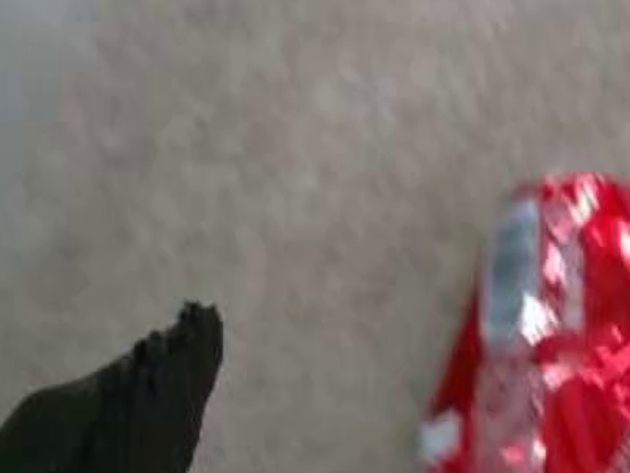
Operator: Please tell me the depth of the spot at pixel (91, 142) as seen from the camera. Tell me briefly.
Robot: Approximately 0.363 m.
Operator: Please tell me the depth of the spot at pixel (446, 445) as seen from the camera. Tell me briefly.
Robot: Approximately 0.217 m.
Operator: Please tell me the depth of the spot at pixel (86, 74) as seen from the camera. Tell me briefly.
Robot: Approximately 0.382 m.
